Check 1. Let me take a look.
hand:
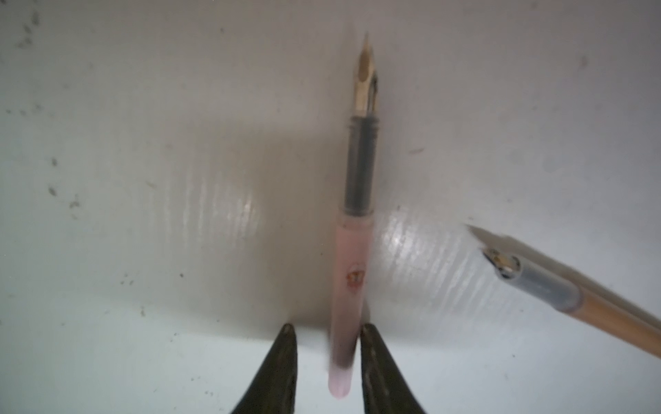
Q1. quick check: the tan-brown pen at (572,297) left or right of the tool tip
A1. Easy: right.

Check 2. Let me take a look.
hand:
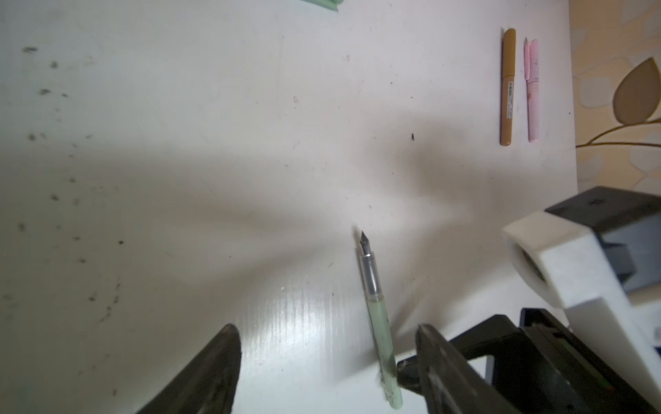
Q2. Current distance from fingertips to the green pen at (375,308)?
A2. 7.7 centimeters, roughly.

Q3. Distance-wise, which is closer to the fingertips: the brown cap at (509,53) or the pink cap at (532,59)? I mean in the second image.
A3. the brown cap

